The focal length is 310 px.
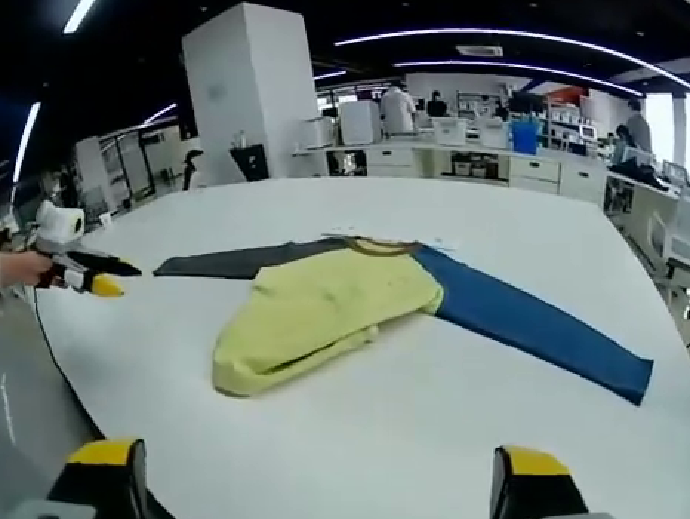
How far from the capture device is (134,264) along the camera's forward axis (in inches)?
28.49

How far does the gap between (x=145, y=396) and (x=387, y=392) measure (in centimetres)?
28.7

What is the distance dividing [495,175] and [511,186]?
2770 mm

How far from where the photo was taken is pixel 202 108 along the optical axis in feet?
9.85

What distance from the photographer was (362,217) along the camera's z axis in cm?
78.5

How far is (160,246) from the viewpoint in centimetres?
82.0

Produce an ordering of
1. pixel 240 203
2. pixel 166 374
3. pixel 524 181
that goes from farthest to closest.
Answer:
pixel 524 181 → pixel 240 203 → pixel 166 374

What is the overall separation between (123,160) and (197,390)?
670.3 cm

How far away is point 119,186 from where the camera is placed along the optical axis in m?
4.93

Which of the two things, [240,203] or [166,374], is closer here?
[166,374]

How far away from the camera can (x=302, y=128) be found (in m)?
2.76

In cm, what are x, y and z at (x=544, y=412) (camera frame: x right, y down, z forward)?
(20.0, 13.9, 23.2)

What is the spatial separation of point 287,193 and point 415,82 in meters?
6.49

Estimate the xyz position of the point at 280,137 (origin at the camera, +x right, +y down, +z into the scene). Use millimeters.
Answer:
(-624, -1265, 2974)

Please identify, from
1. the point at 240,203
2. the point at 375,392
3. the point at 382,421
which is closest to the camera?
the point at 382,421

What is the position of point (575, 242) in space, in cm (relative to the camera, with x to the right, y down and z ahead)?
(52.5, -5.8, 57.0)

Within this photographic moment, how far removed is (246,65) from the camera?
8.462ft

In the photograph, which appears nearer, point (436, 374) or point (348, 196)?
point (436, 374)

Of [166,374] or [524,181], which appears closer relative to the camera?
[166,374]

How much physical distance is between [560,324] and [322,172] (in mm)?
3408

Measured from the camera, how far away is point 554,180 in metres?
1.90

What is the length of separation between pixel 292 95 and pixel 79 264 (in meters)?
3.26

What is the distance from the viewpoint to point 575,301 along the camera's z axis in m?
0.38
